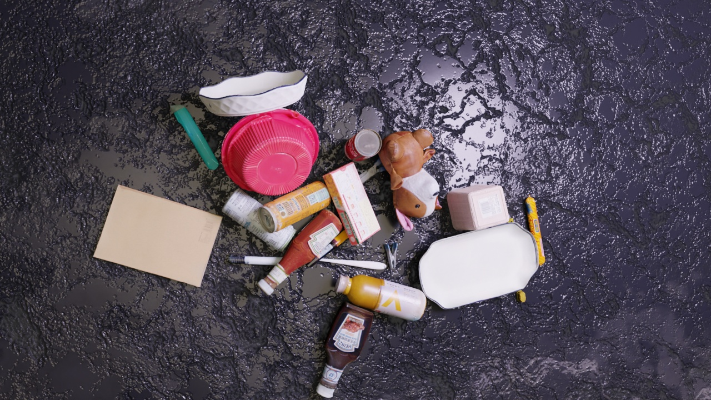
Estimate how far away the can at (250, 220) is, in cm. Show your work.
Opposite edges: (228, 198), (289, 242)
Physical size ≈ 15.1 cm
Size in pixels = √((289 − 228)² + (242 − 198)²) = 75 px
Focal length ≈ 510 px
Distance = focal length × physical size / size in pixels = 510 × 15.1 / 75 = 102.7 cm
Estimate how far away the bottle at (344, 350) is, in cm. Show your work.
Opposite edges: (360, 307), (322, 396)
Physical size ≈ 20.1 cm
Size in pixels = √((360 − 322)² + (396 − 307)²) = 97 px
Distance = focal length × physical size / size in pixels = 510 × 20.1 / 97 = 105.7 cm
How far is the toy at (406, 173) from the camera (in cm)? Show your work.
Opposite edges: (401, 131), (426, 216)
Physical size ≈ 18.3 cm
Size in pixels = √((426 − 401)² + (216 − 131)²) = 89 px
Distance = focal length × physical size / size in pixels = 510 × 18.3 / 89 = 104.9 cm
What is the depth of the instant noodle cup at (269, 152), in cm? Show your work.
Opposite edges: (221, 152), (318, 152)
Physical size ≈ 18.7 cm
Size in pixels = 318 − 221 = 97 px
Distance = focal length × physical size / size in pixels = 510 × 18.7 / 97 = 98.3 cm
